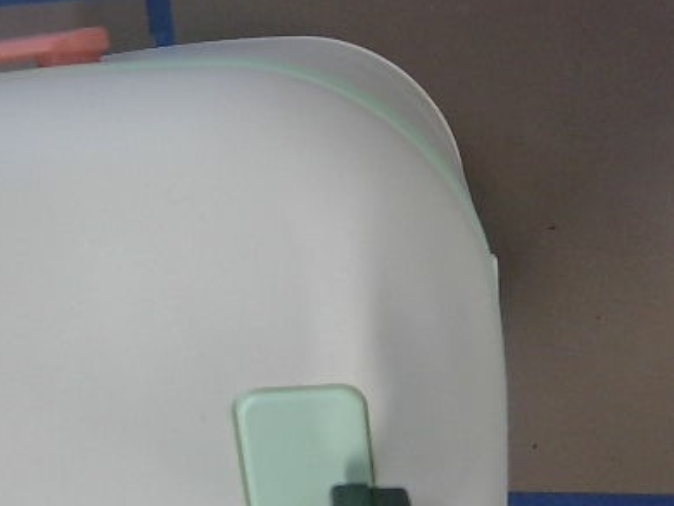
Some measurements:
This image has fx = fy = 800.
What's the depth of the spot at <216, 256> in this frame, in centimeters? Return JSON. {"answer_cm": 15}
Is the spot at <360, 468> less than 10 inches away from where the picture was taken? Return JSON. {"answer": true}
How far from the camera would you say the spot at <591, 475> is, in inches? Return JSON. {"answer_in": 14}
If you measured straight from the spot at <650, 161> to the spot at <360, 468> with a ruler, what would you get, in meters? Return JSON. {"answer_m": 0.20}
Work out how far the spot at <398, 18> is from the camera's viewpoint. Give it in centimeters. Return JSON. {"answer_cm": 30}
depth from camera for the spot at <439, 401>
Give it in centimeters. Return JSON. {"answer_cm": 16}
